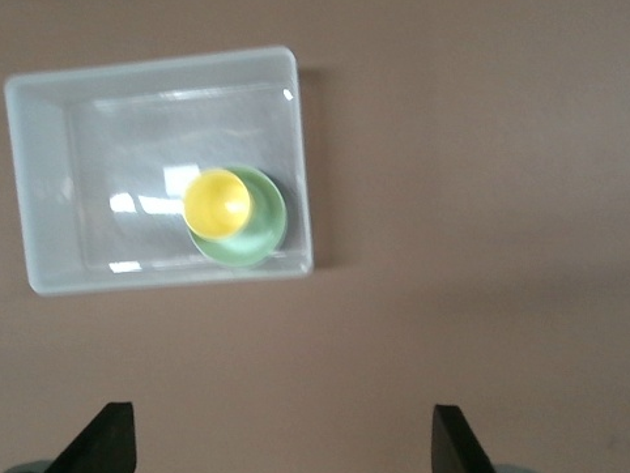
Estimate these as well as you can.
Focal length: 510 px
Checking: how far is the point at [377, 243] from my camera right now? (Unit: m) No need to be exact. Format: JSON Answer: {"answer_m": 0.64}
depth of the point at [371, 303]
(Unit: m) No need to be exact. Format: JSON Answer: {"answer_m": 0.64}
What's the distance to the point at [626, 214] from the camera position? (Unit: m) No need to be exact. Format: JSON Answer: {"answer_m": 0.62}
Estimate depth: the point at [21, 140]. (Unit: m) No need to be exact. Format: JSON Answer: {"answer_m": 0.57}
